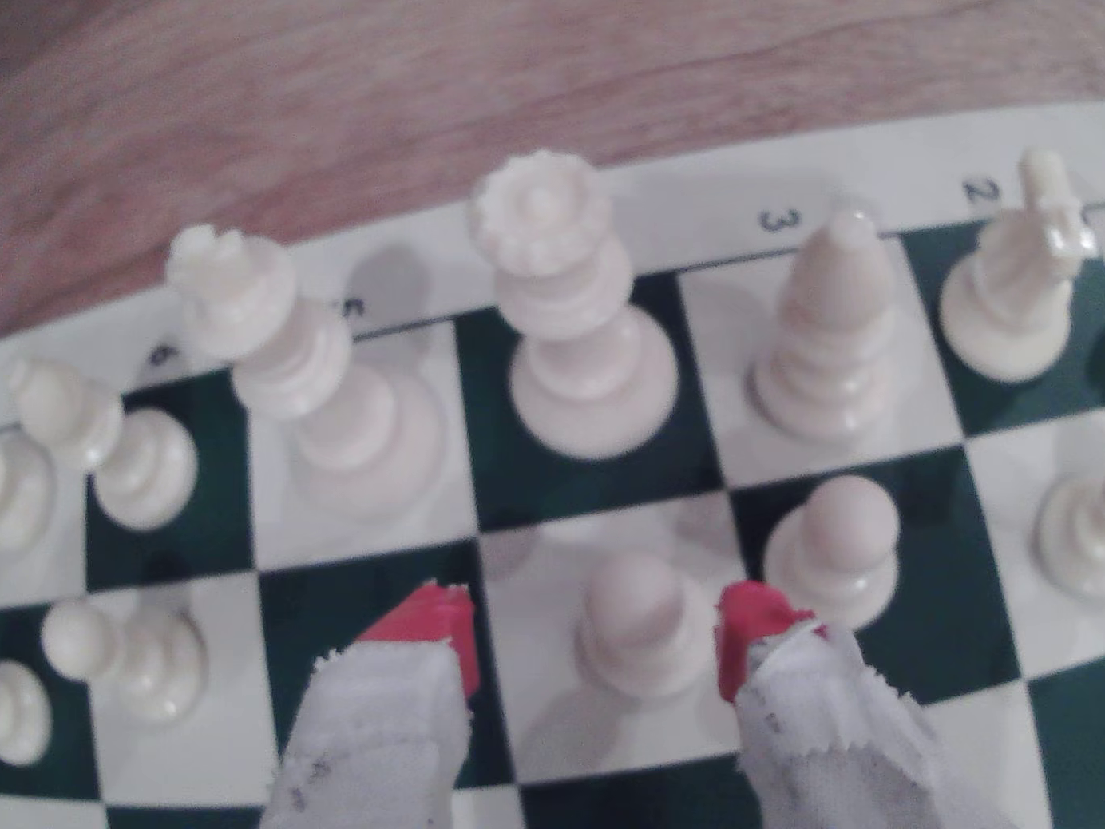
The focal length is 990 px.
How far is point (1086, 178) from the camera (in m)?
0.156
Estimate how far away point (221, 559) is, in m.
0.144
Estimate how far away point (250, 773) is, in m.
0.131
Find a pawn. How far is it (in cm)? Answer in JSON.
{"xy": [833, 561], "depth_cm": 11.2}
